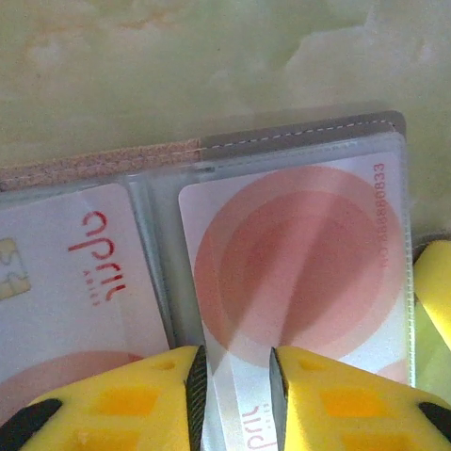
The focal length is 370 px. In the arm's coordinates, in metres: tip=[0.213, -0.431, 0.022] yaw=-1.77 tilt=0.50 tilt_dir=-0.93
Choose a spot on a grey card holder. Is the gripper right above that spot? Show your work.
Grey card holder: pixel (309, 132)
Going straight down, the gripper lands at: (237, 341)
Offset right in the image ≈ 0.021 m
Offset up in the image ≈ 0.054 m
Image right, in the arm's axes = (cos(yaw), sin(yaw)) = (cos(-1.77), sin(-1.77)) = (-0.198, -0.980)
Image up, in the arm's axes = (-sin(yaw), cos(yaw)) = (0.980, -0.198)
Move = offset right × image right + offset up × image up = 0.021 × (-0.198, -0.980) + 0.054 × (0.980, -0.198) = (0.049, -0.031) m
New position = tip + move = (0.213, -0.431) + (0.049, -0.031) = (0.262, -0.462) m
Distance to move = √(0.049² + (-0.031)²) = 0.058 m
Lined up (within 0.02 m)? 0.058 ≥ 0.02, so no
